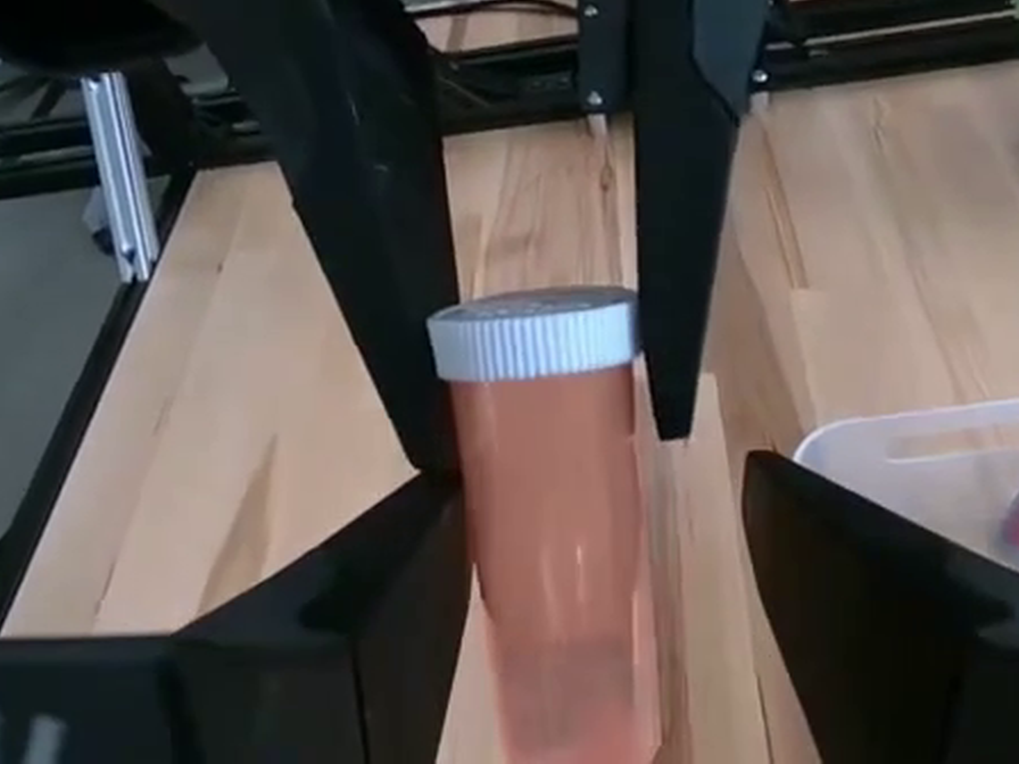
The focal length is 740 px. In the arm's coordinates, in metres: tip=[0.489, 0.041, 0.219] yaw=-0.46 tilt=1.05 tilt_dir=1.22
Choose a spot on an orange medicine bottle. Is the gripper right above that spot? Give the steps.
Orange medicine bottle: at (537, 351)
Going straight down, the gripper lands at: (621, 479)
Error right in the picture ≈ -0.006 m
Error up in the picture ≈ -0.002 m
Picture right, in the arm's axes = (cos(yaw), sin(yaw)) = (cos(-0.46), sin(-0.46)) = (0.896, -0.444)
Picture up, in the arm's axes = (-sin(yaw), cos(yaw)) = (0.444, 0.896)
Move = error right · picture right + error up · picture up = -0.006 · (0.896, -0.444) + (-0.002) · (0.444, 0.896) = (-0.006, 0.001) m
New position = tip + move = (0.489, 0.041) + (-0.006, 0.001) = (0.483, 0.042) m
Length of the move = √((-0.006)² + 0.001²) = 0.006 m
Lined up (within 0.02 m)? 0.006 < 0.02, so yes
